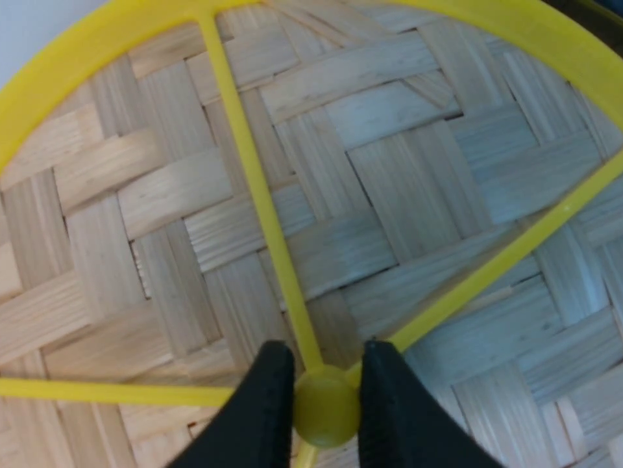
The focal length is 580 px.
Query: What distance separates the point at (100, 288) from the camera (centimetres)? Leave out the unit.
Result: 13
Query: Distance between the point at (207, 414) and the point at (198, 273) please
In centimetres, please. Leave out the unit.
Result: 3
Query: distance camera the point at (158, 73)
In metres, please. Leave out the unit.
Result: 0.14
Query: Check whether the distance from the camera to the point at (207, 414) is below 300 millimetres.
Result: yes
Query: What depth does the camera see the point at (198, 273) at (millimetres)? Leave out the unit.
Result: 129
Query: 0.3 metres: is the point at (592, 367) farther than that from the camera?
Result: no
